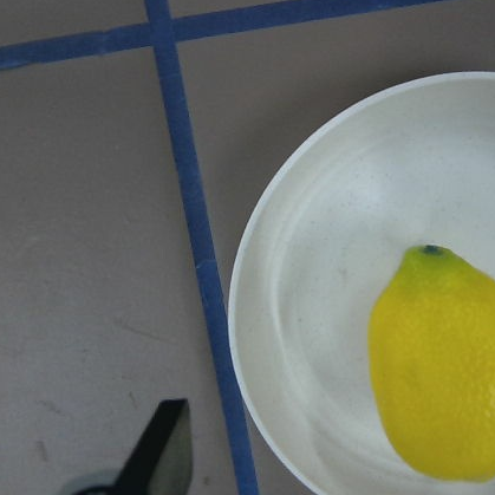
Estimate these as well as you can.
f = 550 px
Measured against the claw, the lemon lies right.
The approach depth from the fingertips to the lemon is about one inch.
